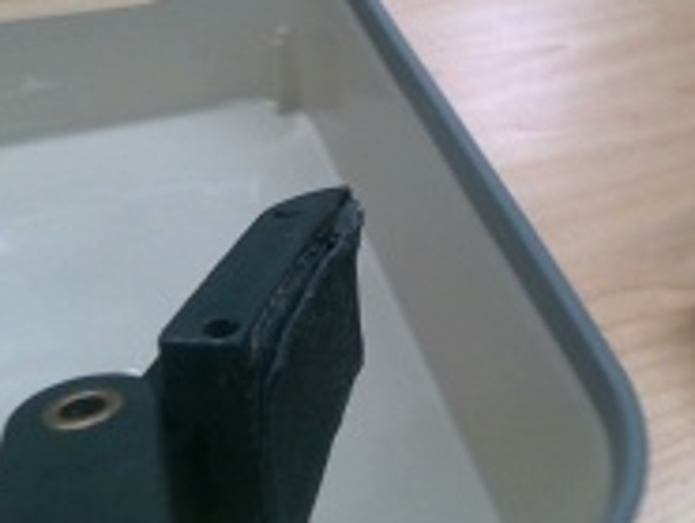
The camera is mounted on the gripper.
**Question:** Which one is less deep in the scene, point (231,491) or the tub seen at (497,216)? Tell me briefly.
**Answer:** point (231,491)

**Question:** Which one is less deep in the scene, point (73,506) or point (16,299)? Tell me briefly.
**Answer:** point (73,506)

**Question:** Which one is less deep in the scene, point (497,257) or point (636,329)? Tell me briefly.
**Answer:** point (497,257)

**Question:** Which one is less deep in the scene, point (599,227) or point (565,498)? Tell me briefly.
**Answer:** point (565,498)

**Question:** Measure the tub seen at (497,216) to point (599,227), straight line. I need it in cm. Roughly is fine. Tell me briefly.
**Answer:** Estimated: 13 centimeters.

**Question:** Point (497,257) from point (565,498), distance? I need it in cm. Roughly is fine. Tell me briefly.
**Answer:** ~6 centimeters

